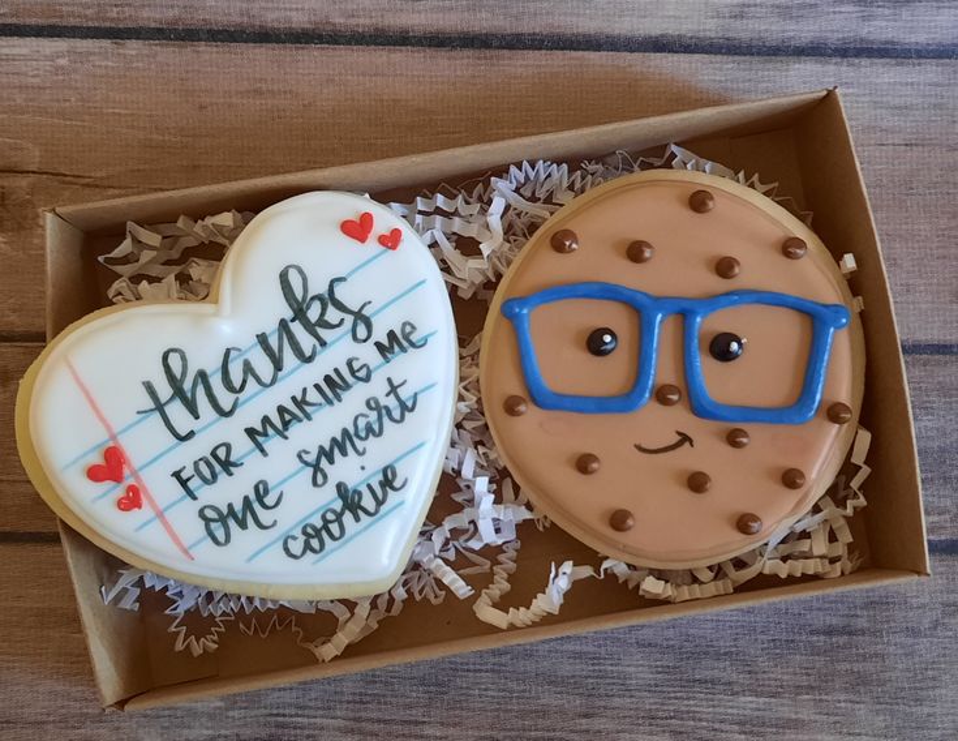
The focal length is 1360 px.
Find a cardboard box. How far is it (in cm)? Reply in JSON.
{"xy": [593, 605], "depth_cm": 30.7}
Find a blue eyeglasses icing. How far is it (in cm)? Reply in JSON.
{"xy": [690, 342], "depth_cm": 29.0}
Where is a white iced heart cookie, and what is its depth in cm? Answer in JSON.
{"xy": [260, 408], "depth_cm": 28.1}
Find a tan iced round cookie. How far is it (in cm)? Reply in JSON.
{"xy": [739, 351], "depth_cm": 28.9}
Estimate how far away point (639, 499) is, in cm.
29.3
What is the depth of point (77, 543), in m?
0.286
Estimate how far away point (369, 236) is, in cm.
28.6
